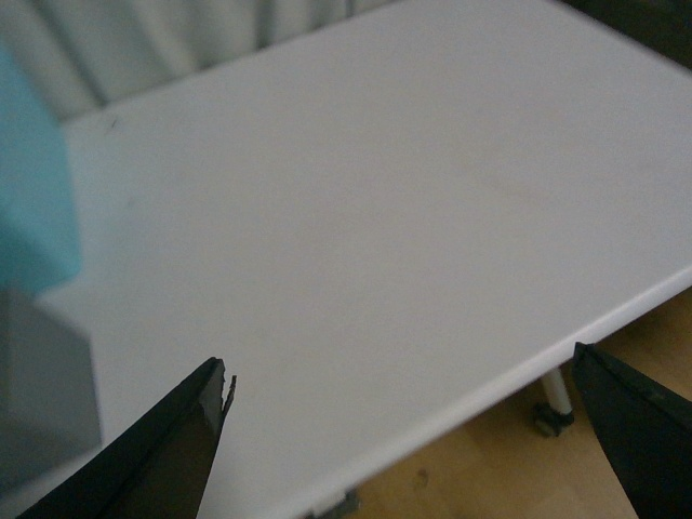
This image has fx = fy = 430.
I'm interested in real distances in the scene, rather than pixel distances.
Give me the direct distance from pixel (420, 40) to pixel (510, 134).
From pixel (420, 40) to pixel (510, 134) it is 7.7 inches.
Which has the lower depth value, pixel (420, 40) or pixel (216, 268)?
Looking at pixel (420, 40) and pixel (216, 268), the camera sits closer to pixel (216, 268).
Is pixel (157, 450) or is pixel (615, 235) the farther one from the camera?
Comparing how far pixel (157, 450) and pixel (615, 235) are from the camera, the farther is pixel (615, 235).
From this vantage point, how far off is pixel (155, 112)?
From the look of it, pixel (155, 112) is 19.4 inches from the camera.
